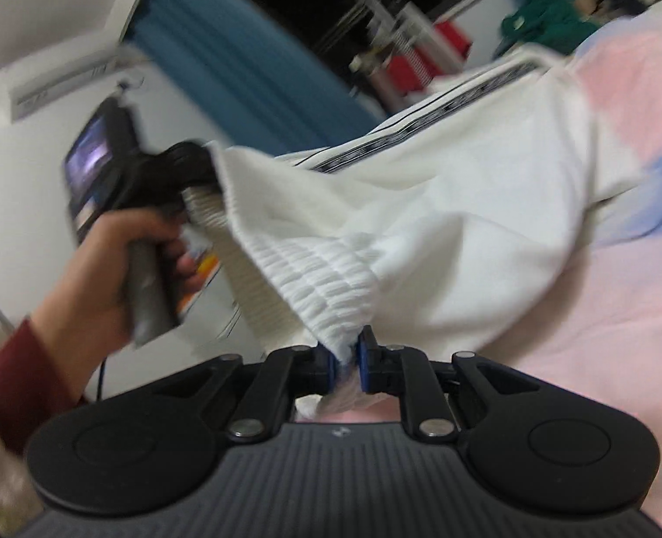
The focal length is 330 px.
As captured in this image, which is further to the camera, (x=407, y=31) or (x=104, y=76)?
(x=104, y=76)

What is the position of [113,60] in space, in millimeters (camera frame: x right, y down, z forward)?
(-1577, -1467, 1576)

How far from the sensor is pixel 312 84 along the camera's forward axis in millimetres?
1662

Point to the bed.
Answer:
(599, 357)

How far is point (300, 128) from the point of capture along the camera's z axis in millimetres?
1870

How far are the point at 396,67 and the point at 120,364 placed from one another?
1.76 metres

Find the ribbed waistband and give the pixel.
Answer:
(311, 274)

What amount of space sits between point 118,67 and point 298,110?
1.41 m

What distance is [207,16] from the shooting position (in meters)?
1.46

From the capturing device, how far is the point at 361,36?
1.87m

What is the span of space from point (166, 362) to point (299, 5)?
2.19m

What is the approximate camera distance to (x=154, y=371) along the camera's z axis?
1.29 meters

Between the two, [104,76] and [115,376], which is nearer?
[115,376]

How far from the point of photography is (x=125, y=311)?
20.7 cm

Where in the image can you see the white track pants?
(424,213)

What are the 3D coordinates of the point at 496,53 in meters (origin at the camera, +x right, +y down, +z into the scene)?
(0.768, -1.012, 1.141)

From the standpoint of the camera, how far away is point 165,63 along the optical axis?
5.713ft

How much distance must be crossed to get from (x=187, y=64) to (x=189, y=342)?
177.1cm

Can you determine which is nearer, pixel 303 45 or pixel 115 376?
pixel 115 376

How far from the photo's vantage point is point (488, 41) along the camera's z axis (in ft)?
4.05
